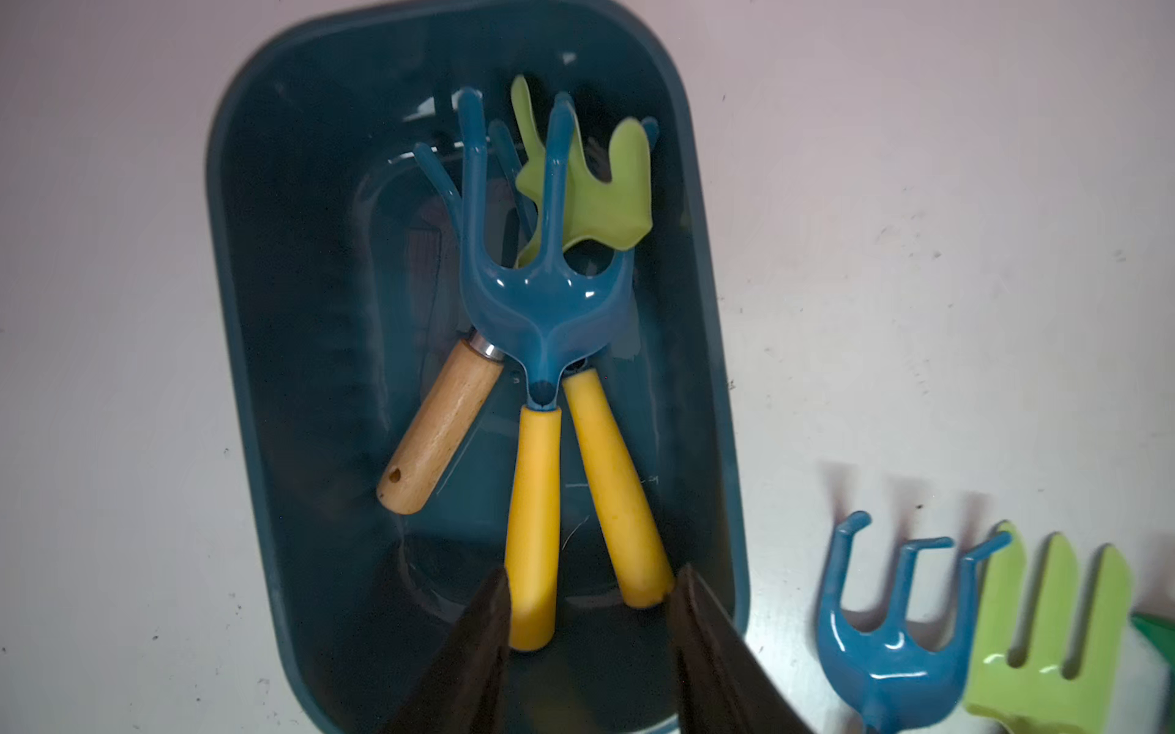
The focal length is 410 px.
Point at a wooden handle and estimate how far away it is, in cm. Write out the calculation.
Location: (438, 438)
Edge pixels: (391, 511), (481, 353)
Size in pixels = √((481 - 391)² + (511 - 353)²) = 182 px
Real size ≈ 7.9 cm
Depth = focal length · real size / size in pixels = 410 · 7.9 / 182 = 17.8 cm
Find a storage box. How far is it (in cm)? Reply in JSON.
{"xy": [280, 331], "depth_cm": 15.2}
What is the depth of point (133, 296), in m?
0.20
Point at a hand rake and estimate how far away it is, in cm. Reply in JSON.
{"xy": [540, 355], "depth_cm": 16.7}
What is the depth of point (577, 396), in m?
0.18
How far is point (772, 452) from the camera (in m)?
0.20
